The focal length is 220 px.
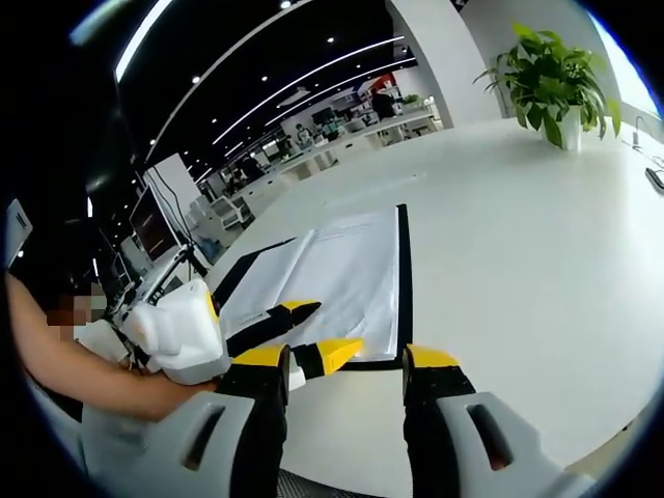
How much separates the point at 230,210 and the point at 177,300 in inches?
130.35

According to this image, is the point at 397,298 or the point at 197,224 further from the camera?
the point at 197,224

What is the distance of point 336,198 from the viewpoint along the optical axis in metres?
0.629

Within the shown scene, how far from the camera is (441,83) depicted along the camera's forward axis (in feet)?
5.735

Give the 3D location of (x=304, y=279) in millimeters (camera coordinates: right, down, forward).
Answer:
(-56, 40, 335)

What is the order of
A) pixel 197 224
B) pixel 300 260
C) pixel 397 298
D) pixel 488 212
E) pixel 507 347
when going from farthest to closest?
pixel 197 224
pixel 300 260
pixel 488 212
pixel 397 298
pixel 507 347

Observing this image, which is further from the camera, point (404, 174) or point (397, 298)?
point (404, 174)

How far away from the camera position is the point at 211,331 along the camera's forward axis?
134 mm

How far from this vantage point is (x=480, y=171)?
38.6cm

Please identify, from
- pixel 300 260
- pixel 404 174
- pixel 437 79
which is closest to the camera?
pixel 300 260

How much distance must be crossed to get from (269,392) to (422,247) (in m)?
0.270

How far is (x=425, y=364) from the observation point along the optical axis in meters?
0.083

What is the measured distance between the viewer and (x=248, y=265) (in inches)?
20.98

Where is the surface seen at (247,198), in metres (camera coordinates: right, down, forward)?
(-1.297, -0.767, 2.788)

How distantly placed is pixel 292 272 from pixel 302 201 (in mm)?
474

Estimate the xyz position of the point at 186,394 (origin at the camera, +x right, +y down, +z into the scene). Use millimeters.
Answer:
(-133, 121, 123)

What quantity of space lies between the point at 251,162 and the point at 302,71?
2443mm

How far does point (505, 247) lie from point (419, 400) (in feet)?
0.770

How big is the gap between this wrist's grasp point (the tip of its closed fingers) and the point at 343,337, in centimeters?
8.9

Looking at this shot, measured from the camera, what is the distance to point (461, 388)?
0.062 metres

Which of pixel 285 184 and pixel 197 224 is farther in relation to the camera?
pixel 197 224

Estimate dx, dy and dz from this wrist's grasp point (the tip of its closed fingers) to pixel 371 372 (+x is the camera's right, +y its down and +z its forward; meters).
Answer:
(0.025, 0.048, 0.054)

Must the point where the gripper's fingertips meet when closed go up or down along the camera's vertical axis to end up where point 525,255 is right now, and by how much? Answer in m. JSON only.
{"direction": "up", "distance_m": 0.060}

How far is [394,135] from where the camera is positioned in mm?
3883

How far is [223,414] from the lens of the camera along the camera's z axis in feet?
0.152

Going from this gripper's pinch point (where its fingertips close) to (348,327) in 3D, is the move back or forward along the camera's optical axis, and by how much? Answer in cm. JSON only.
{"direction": "forward", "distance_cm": 9.4}

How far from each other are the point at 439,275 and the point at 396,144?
0.915 meters
